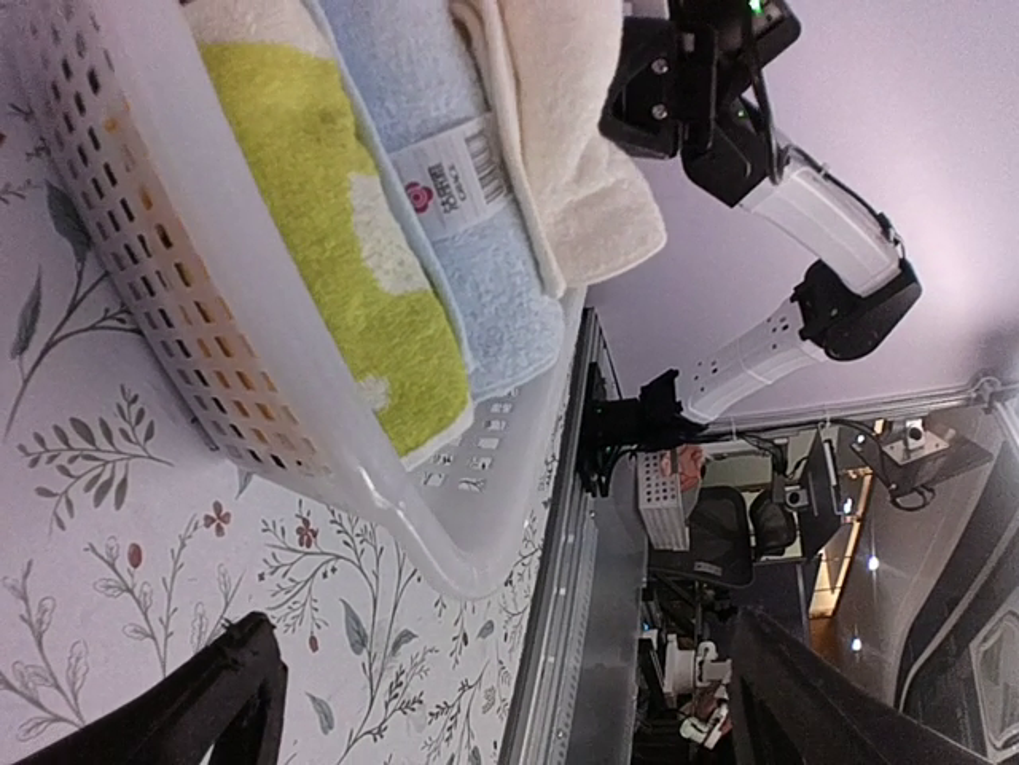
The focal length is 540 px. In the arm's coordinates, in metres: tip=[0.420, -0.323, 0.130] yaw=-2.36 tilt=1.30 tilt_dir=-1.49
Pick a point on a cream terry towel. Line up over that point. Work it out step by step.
Cream terry towel: at (546, 56)
Where the gripper would land: (144, 592)
Error right in the picture ≈ -0.001 m
Error up in the picture ≈ 0.159 m
Picture right, in the arm's axes = (cos(yaw), sin(yaw)) = (cos(-2.36), sin(-2.36)) = (-0.710, -0.704)
Picture up, in the arm's axes = (-sin(yaw), cos(yaw)) = (0.704, -0.710)
Move = error right × picture right + error up × picture up = -0.001 × (-0.710, -0.704) + 0.159 × (0.704, -0.710) = (0.113, -0.112) m
Goal = tip + move = (0.420, -0.323) + (0.113, -0.112) = (0.533, -0.435) m
Distance to move = √(0.113² + (-0.112)²) = 0.159 m
Lined up before moving (within 0.02 m)? 0.159 ≥ 0.02, so no
